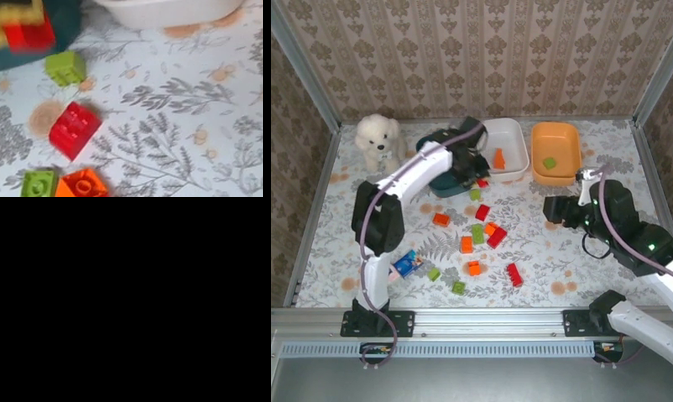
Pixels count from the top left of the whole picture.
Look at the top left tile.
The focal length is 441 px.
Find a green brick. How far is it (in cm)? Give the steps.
Location: (64, 68)
Endpoints: (45, 68), (85, 68)
Size in pixels = 85 - 45 = 40 px
Physical size ≈ 4.1 cm
Distance = focal length * physical size / size in pixels = 441 * 4.1 / 40 = 45.2 cm
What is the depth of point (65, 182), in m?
0.38
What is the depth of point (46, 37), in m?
0.36
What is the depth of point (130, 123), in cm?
41.8
